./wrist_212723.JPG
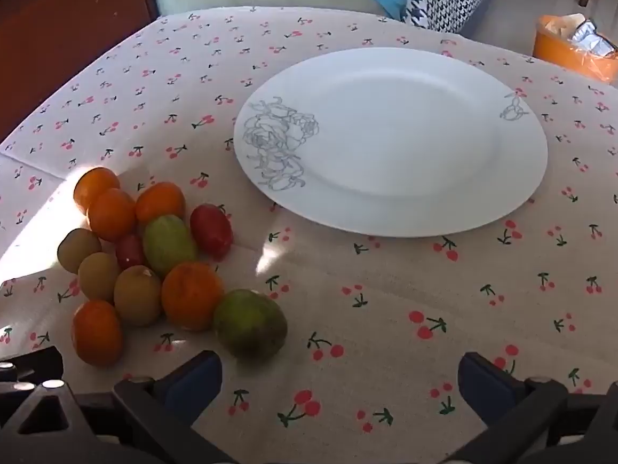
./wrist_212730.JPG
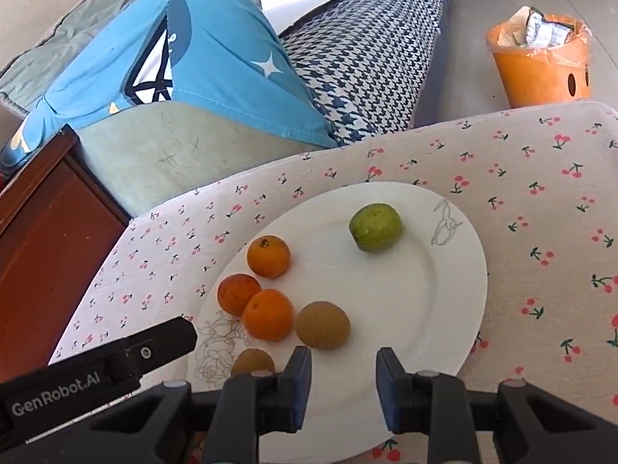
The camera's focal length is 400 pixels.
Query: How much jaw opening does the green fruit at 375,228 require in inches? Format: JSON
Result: {"answer_in": 1.3}
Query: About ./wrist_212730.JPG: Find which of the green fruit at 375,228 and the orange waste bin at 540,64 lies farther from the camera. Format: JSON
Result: {"answer": "orange waste bin"}
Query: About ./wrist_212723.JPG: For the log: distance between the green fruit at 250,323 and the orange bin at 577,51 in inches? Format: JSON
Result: {"answer_in": 28.4}
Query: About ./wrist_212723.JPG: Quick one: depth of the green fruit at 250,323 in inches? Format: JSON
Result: {"answer_in": 6.1}
